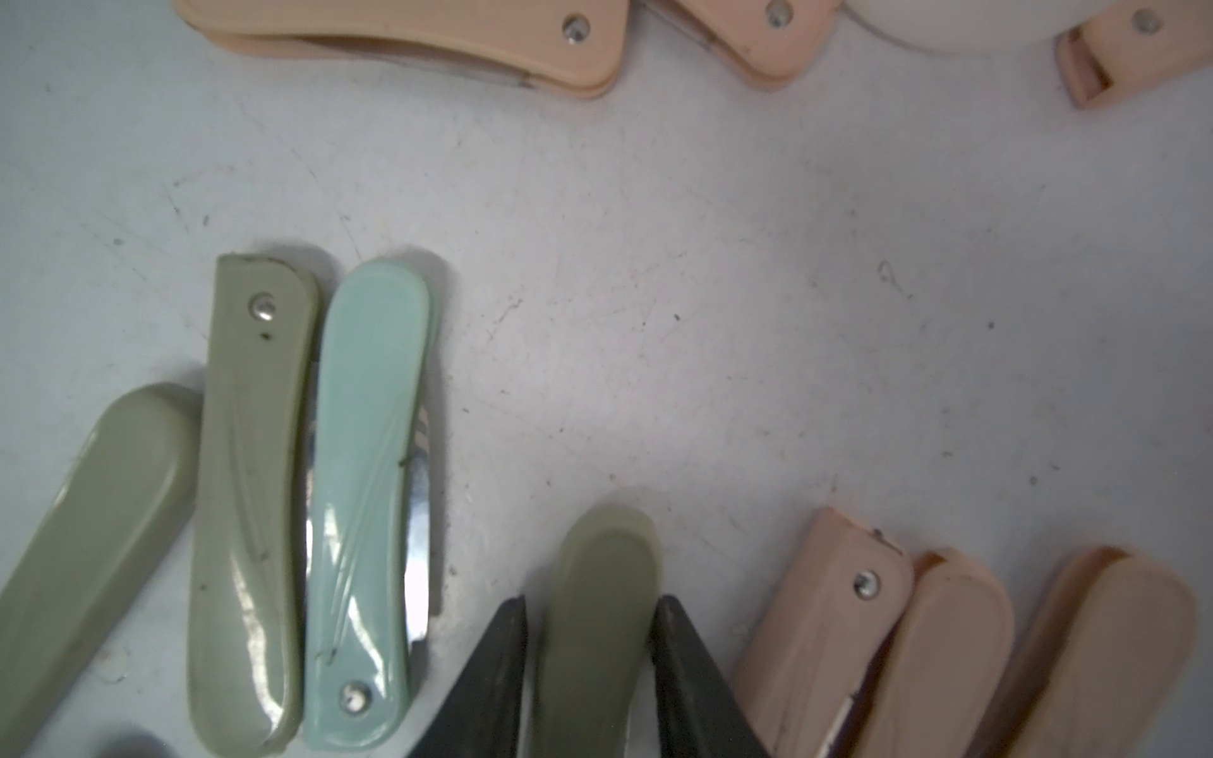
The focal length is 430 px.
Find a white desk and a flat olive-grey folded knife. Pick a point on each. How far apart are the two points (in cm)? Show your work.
White desk: pixel (721, 328), depth: about 9.7 cm
Flat olive-grey folded knife: pixel (601, 622), depth: about 8.5 cm
Difference in the image plane: about 6.3 cm
Depth difference = 9.7 - 8.5 = 1.2 cm
Total distance = sqrt(difference in the image plane^2 + depth difference^2) = sqrt(6.3^2 + 1.2^2) = 6.4 cm
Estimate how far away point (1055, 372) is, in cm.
9.7
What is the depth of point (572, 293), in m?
0.097
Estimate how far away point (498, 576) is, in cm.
9.5
